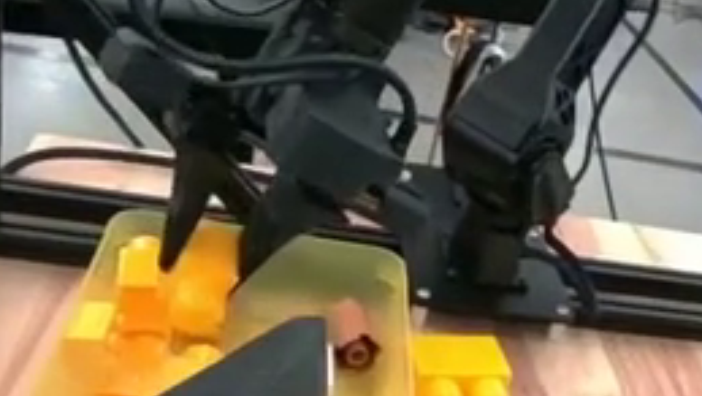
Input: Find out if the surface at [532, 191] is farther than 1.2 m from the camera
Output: No
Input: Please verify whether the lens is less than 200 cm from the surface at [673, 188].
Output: No
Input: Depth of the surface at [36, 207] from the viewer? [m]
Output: 0.653
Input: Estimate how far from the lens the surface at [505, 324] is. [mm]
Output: 654
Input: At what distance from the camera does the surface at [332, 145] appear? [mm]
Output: 420
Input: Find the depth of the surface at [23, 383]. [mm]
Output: 524
